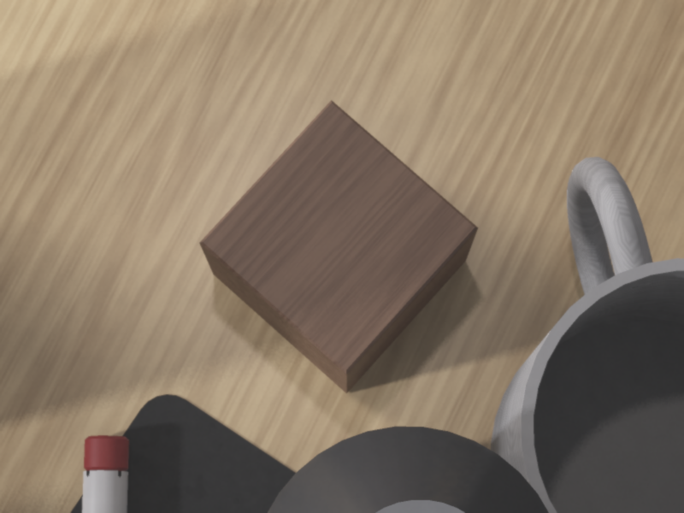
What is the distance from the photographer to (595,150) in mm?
546

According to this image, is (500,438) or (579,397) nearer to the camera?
(500,438)

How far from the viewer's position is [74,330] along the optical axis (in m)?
0.537

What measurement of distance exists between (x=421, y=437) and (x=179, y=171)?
0.190m

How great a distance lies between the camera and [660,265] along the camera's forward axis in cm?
44.5

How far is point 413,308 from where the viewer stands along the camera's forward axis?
0.506 m

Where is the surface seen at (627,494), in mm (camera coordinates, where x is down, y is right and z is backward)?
(69, 83, -525)

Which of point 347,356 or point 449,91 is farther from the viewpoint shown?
point 449,91

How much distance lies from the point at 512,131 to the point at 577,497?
11.1 cm

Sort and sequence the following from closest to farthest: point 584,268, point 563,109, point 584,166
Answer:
point 584,166, point 584,268, point 563,109

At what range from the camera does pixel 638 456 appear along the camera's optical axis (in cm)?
52.6

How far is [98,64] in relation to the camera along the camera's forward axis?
1.810ft

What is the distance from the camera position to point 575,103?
54.9cm

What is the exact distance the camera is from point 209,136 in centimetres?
54.8

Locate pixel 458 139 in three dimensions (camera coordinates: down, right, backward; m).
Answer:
(-0.035, 0.035, -0.547)

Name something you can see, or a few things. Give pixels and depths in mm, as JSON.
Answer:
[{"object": "mug", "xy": [604, 369], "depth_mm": 531}]

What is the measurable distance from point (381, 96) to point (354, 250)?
0.078m

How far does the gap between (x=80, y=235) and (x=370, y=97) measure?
0.317 ft
